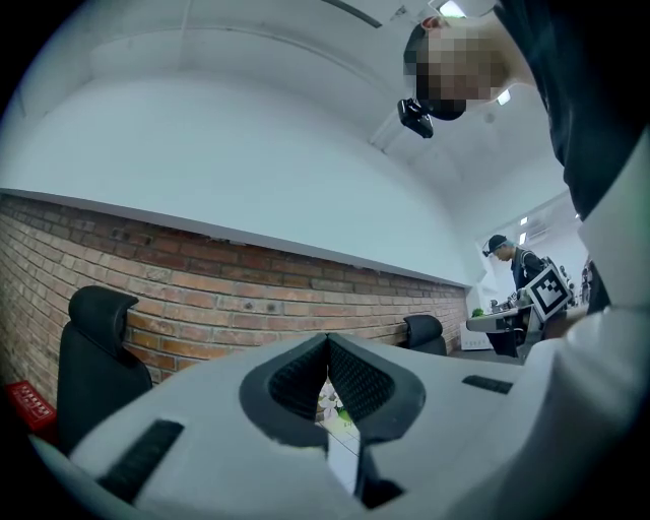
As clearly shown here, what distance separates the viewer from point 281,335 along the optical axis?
0.536 metres

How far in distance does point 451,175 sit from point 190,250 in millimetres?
3266

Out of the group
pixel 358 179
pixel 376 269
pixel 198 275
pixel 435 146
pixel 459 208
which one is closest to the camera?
pixel 198 275

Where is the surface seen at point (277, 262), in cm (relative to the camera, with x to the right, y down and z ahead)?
(-19.9, 1.7, 63.2)

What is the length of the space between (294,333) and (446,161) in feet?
9.436

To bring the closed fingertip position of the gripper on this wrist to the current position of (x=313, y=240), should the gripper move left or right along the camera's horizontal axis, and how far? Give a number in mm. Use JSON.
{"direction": "left", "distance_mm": 51}

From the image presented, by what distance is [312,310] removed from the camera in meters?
0.633

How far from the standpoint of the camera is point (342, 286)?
29.57 inches

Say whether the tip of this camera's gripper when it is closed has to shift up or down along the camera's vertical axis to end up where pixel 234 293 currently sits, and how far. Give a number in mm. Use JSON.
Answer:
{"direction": "down", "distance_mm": 73}

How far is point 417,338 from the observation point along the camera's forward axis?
721 mm

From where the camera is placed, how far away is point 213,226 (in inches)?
16.96

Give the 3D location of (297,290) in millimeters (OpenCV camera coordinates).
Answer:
(-116, 137, 630)

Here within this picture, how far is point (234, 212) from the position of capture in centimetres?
46.2

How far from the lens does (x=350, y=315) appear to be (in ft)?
2.351

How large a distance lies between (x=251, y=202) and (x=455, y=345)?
6.856 feet

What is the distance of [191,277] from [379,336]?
2.984ft

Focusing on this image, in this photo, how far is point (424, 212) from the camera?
53.16 inches

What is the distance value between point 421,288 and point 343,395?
4.337 feet

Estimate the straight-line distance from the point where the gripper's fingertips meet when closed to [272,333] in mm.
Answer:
514

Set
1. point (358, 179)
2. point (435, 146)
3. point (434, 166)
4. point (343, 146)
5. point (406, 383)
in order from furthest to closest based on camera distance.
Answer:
point (434, 166), point (435, 146), point (343, 146), point (358, 179), point (406, 383)

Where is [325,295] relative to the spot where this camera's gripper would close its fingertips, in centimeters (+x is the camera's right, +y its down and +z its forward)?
(-0.3, 11.5, 57.9)

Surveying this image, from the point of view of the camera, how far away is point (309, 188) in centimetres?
67.4

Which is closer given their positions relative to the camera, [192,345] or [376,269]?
[192,345]

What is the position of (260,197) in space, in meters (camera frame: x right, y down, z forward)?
(-0.242, -0.232, 0.531)

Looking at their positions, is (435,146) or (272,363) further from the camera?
(435,146)

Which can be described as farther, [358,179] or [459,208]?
[459,208]

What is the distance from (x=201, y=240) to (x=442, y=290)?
76.02 inches
